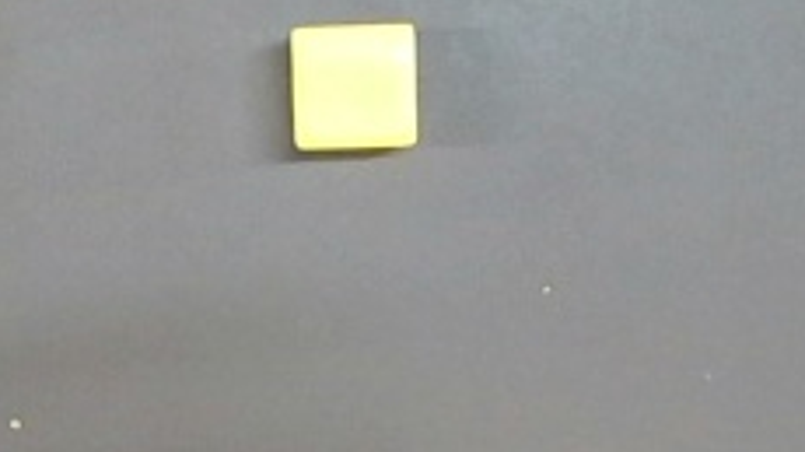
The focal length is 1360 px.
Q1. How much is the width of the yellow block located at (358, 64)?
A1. 5.0cm.

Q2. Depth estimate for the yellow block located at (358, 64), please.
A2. 55.1cm.

